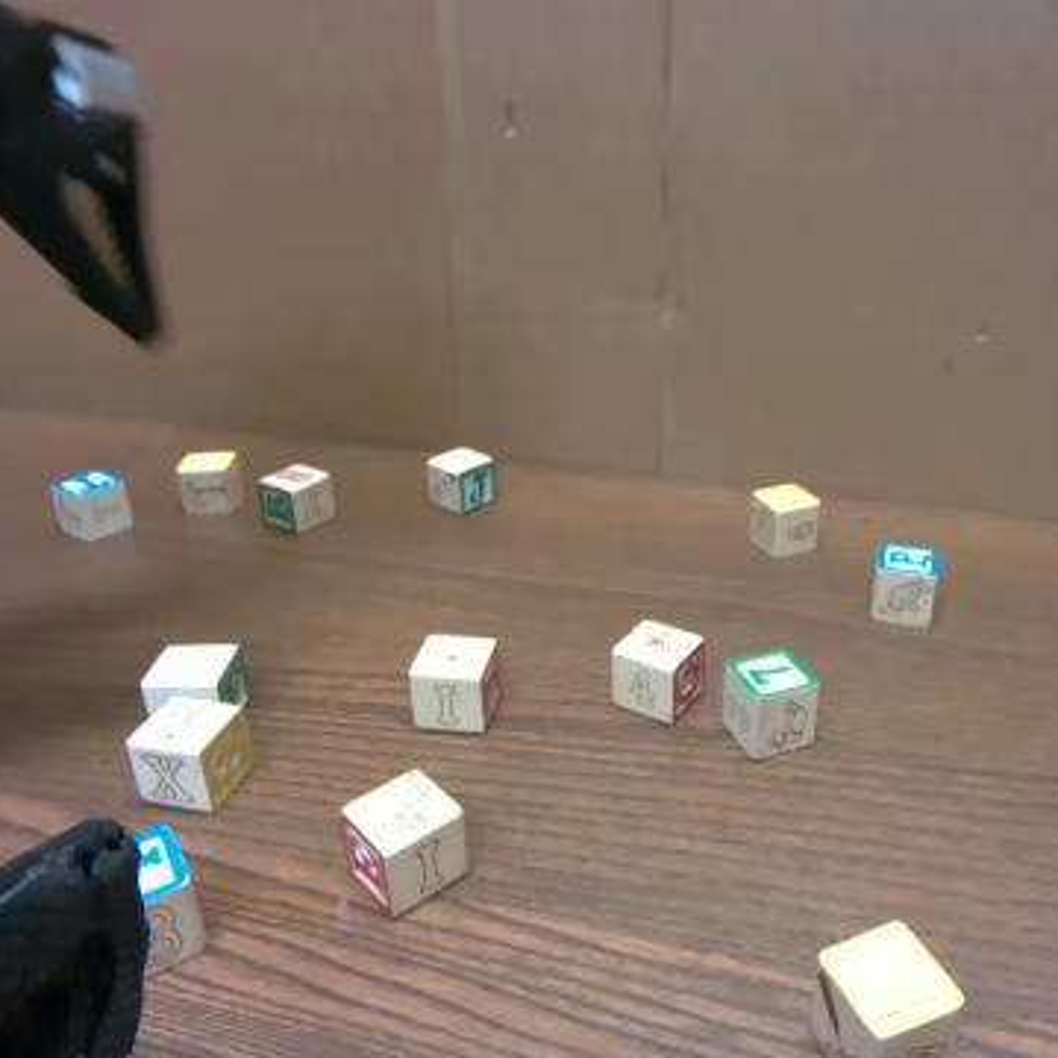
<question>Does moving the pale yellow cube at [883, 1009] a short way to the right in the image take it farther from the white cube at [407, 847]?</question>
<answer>Yes.</answer>
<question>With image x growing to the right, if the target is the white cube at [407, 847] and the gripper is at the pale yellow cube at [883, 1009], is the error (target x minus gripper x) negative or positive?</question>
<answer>Negative.</answer>
